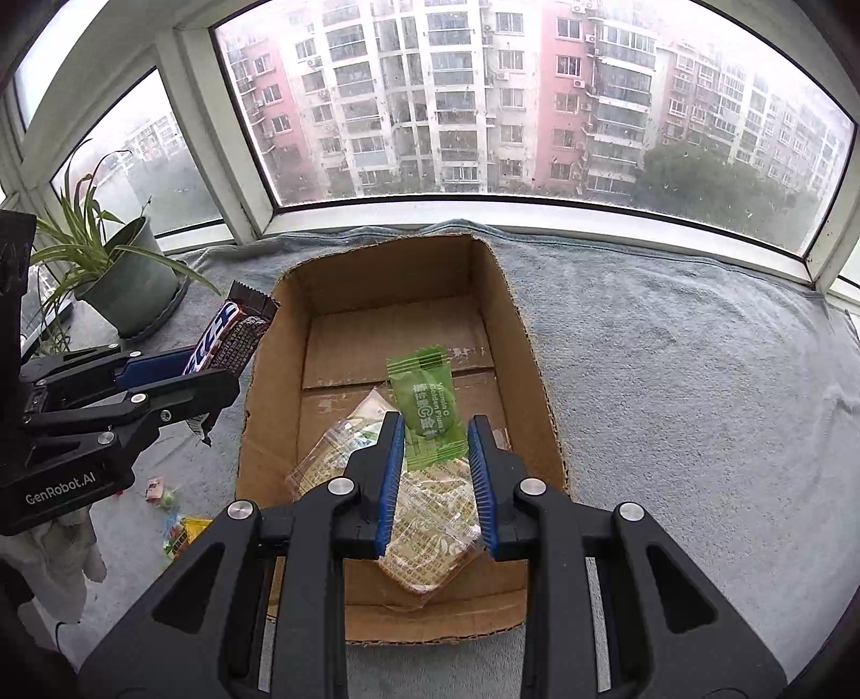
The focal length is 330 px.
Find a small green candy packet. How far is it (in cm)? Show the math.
Position in the image: (419, 377)
Edge pixels: (415, 352), (439, 462)
Span in pixels = √((439 - 415)² + (462 - 352)²) = 113 px
Actual span ≈ 4.4 cm
Depth = focal length × actual span / span in pixels = 330 × 4.4 / 113 = 12.8 cm
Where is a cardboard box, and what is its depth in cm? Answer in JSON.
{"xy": [363, 307], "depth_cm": 29.3}
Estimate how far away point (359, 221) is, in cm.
36.7
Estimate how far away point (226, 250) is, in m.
0.380
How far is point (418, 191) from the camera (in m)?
0.362
